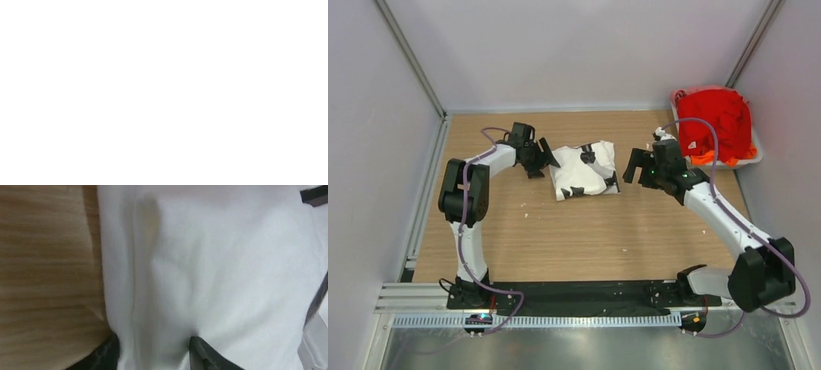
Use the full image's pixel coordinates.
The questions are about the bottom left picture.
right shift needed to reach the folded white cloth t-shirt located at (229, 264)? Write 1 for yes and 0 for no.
1
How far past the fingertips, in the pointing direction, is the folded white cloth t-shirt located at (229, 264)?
0.021 meters
